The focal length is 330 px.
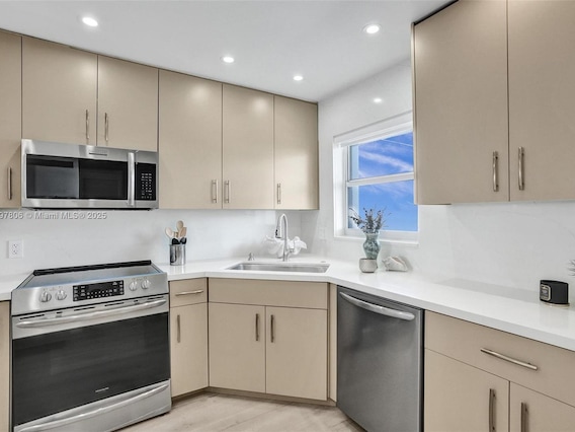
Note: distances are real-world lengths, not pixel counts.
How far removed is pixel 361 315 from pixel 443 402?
1.87 feet

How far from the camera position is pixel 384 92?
7.89 feet

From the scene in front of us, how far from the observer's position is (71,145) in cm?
211

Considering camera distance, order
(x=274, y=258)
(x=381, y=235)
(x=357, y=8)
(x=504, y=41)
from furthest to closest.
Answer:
(x=274, y=258) → (x=381, y=235) → (x=357, y=8) → (x=504, y=41)

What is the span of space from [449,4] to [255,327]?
2.23m

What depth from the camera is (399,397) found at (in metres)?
1.63

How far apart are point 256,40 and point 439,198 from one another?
1.43 metres

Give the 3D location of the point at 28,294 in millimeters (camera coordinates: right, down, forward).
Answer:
(-1367, 416, 1791)

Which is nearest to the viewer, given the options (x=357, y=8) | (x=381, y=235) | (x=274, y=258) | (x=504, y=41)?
(x=504, y=41)

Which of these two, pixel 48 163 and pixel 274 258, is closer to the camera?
pixel 48 163

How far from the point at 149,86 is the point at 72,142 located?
65 cm

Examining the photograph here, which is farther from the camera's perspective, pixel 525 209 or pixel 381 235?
pixel 381 235

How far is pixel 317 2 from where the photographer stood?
165cm

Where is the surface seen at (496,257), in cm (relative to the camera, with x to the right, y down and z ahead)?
(115, 22, 174)

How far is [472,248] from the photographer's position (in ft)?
6.12

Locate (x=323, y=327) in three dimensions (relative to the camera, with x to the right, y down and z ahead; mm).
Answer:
(241, 736, 2162)

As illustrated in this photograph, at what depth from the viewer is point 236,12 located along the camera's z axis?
1.75 metres

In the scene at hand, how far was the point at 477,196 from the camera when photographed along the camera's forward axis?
1.53 metres

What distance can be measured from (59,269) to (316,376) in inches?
76.2

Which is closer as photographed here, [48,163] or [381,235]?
[48,163]

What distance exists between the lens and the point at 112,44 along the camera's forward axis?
2110mm

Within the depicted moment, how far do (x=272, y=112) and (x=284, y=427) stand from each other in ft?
7.85

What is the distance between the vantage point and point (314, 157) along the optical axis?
3.14 metres
